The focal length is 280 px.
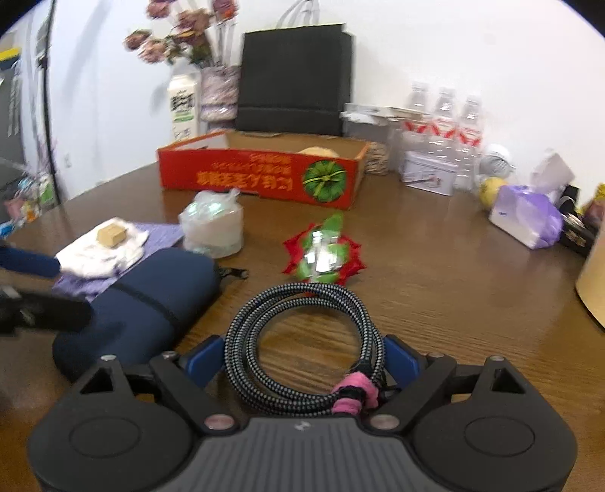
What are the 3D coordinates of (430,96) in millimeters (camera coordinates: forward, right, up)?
(494, 285, 397)

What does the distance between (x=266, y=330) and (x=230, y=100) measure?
619 mm

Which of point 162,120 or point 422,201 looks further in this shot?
point 162,120

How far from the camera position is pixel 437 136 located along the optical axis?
0.502m

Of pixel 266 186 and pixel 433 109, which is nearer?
pixel 266 186

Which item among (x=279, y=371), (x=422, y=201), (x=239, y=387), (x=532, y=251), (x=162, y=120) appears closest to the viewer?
(x=239, y=387)

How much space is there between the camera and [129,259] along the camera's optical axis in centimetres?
22.7

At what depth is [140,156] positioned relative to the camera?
91.3 cm

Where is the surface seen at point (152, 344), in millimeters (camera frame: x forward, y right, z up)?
(143, -88, -42)

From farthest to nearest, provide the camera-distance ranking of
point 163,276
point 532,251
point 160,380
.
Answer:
point 532,251 > point 163,276 > point 160,380

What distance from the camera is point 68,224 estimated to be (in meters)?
0.325

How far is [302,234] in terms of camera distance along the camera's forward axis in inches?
8.73

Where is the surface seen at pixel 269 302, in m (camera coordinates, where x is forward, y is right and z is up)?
(0.161, -0.019, -0.017)

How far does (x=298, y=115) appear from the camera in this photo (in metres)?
0.536

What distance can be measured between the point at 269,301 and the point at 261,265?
95mm

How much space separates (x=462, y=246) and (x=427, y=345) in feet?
0.616

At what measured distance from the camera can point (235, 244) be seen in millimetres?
254

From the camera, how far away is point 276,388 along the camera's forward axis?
0.127 meters

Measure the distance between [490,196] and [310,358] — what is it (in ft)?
1.467

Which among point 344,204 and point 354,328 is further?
point 344,204

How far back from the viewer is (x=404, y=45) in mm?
453

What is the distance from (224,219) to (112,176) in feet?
4.016

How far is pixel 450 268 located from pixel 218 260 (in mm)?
234
